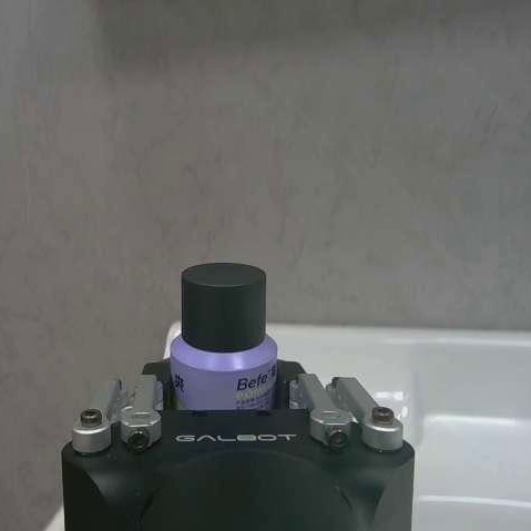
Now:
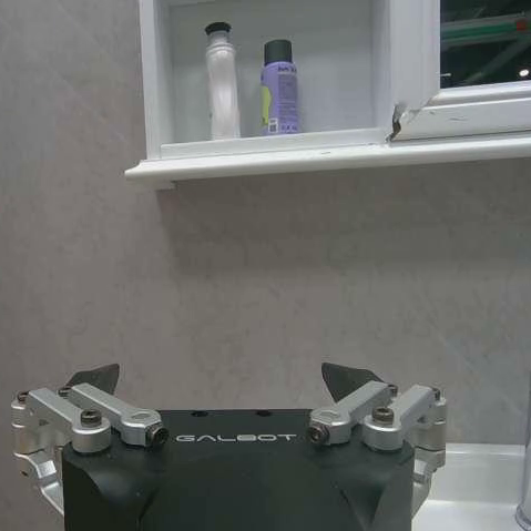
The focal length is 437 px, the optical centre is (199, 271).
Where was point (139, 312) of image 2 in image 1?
[57, 132]
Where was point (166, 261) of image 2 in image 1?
[94, 44]
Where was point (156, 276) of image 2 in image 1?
[80, 72]
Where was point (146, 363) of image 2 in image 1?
[72, 212]
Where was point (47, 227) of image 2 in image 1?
out of view
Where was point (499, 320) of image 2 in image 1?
out of view
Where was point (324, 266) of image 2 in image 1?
[347, 34]
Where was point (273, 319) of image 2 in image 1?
[260, 134]
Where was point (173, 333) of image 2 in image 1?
[108, 163]
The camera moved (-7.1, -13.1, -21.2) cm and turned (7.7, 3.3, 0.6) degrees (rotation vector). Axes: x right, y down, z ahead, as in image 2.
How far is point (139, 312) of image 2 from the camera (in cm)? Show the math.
In image 1: (57, 132)
Lens distortion: small
With the camera's turn undone = (57, 132) rotated by (-7.7, -3.3, -0.6) degrees = (33, 194)
Shift in y = 194 - 312 = -118 px
Pixels from centre = 194 - 271 = -77 px
Depth = (focal length × move down - pixels from centre × move ahead) / shift = (437 × (-13.1) - (-77) × (-21.2)) / (-118) = (-5724.7 - 1632.4) / (-118) = -7357.1 / (-118) = 62.3 cm
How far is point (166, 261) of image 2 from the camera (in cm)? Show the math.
In image 1: (94, 44)
Lens distortion: small
With the camera's turn undone = (94, 44) rotated by (-7.7, -3.3, -0.6) degrees = (72, 112)
Shift in y = 112 - 261 = -149 px
Pixels from centre = 112 - 271 = -159 px
Depth = (focal length × move down - pixels from centre × move ahead) / shift = (437 × (-13.1) - (-159) × (-21.2)) / (-149) = (-5724.7 - 3370.8) / (-149) = -9095.5 / (-149) = 61.0 cm
